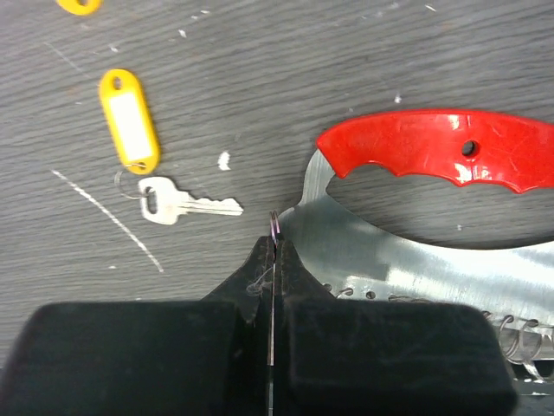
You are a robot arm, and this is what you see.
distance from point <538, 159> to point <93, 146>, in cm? About 19.6 cm.
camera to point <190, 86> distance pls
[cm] About 15.0 cm.
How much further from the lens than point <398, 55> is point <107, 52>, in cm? About 2.3 cm.
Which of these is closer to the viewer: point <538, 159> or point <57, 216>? Point <538, 159>.
